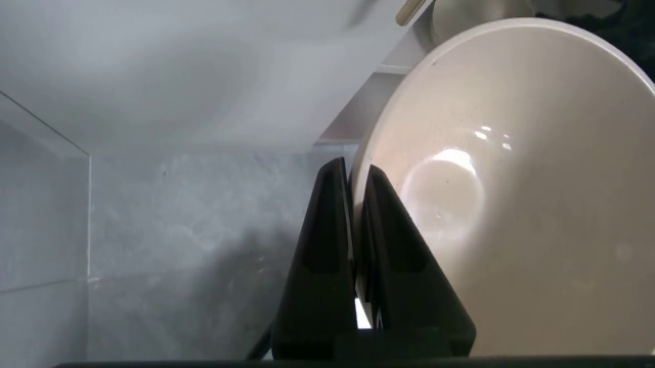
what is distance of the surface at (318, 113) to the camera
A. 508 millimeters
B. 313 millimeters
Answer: A. 508 millimeters
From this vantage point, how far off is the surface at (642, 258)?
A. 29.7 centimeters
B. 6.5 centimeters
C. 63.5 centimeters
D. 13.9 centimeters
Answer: D. 13.9 centimeters
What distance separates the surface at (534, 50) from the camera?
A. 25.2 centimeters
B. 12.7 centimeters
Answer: B. 12.7 centimeters
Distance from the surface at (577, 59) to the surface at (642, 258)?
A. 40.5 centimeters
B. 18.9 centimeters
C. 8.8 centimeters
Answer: C. 8.8 centimeters
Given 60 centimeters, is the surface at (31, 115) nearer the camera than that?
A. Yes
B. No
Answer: A. Yes
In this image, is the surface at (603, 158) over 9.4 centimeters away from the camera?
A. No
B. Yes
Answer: B. Yes
